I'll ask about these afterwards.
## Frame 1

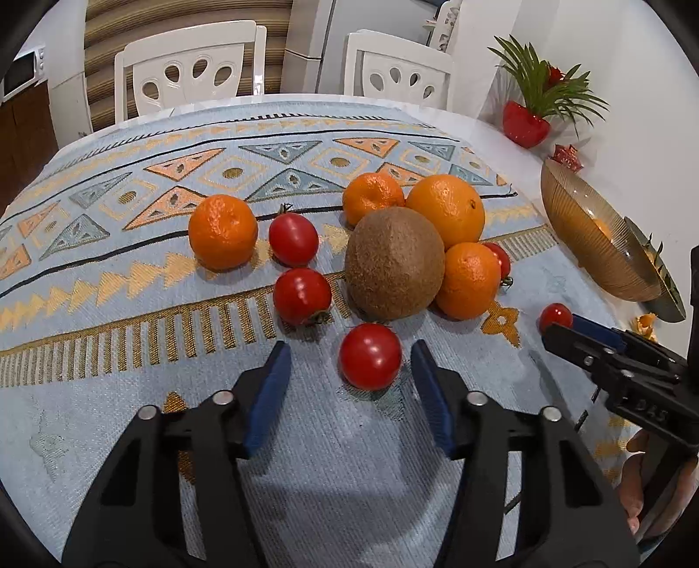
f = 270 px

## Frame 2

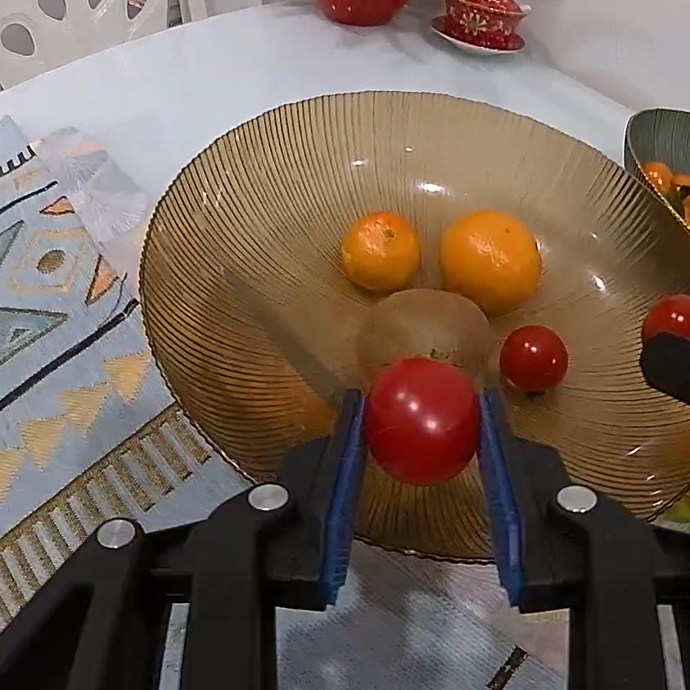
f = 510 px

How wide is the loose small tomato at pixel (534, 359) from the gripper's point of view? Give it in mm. ~33 mm.
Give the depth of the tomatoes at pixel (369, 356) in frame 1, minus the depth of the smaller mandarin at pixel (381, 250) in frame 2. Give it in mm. -149 mm.
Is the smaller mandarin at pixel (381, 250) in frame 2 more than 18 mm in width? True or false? True.
